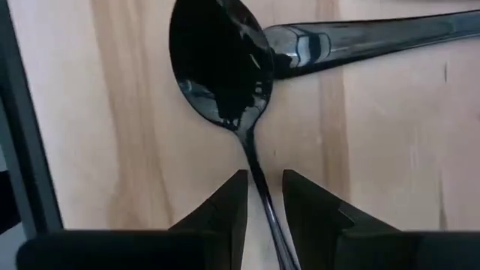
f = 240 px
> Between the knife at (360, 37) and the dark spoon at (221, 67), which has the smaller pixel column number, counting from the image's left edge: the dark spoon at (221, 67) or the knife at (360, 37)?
the dark spoon
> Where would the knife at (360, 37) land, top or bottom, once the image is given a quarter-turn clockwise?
bottom
